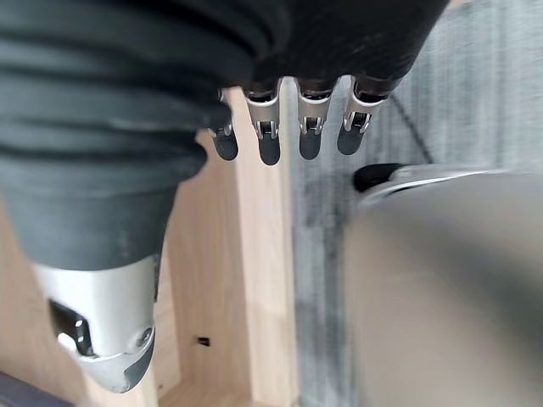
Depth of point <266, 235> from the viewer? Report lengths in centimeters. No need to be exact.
It's about 64 cm away.
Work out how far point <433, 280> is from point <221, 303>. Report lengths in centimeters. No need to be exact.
The distance is about 63 cm.
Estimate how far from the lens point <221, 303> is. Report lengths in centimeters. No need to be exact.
Point <221, 303> sits about 71 cm away.
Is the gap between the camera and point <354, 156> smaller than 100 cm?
yes
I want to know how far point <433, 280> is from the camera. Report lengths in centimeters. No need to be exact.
Approximately 14 cm.
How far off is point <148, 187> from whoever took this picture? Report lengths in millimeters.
I'd say 47 mm.
